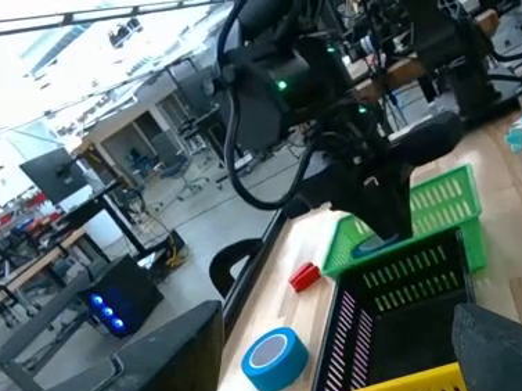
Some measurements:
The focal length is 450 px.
Which way along the image's horizontal axis does the green basket at (445, 203) need to go to meet the blue tape roll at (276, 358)? Reply with left or right.
Left.
So the gripper opens to 34 mm. Is the blue tape roll narrow enough for it? Reply YES or NO.
NO.
To head to the blue tape roll, should the green basket at (445, 203) move down or up in the image?
Down.
Pretend the robot grabs the blue tape roll and brings it to the black bin at (399, 296). Does the gripper carry it left or right in the frame?
Right.
For reaching the black bin at (399, 296), does the green basket at (445, 203) go up or down in the picture?
Down.
